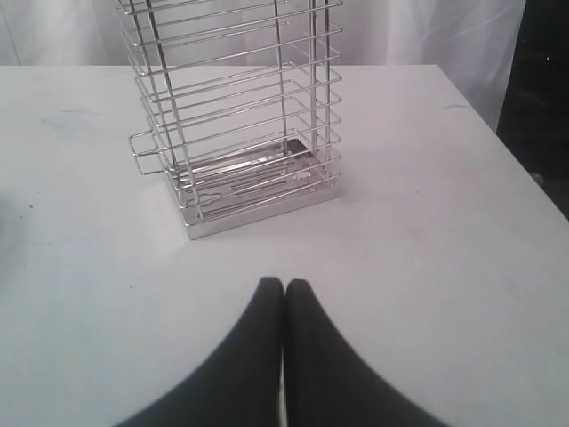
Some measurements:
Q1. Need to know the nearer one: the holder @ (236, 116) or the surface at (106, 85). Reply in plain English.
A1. Of the holder @ (236, 116) and the surface at (106, 85), the camera is closer to the holder @ (236, 116).

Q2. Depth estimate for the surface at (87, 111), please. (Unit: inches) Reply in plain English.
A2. The surface at (87, 111) appears at a camera distance of 23.4 inches.

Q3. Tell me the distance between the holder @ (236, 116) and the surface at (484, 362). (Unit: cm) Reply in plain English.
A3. The surface at (484, 362) lies at a distance from the holder @ (236, 116) of about 40.1 centimetres.

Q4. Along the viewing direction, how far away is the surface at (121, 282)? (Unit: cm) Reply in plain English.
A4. In this image, the depth of the surface at (121, 282) is roughly 34.1 centimetres.

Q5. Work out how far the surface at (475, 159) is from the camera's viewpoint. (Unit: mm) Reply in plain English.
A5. The surface at (475, 159) appears at a camera distance of 456 millimetres.

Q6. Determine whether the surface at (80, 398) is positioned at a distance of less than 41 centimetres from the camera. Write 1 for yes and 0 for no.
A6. 1

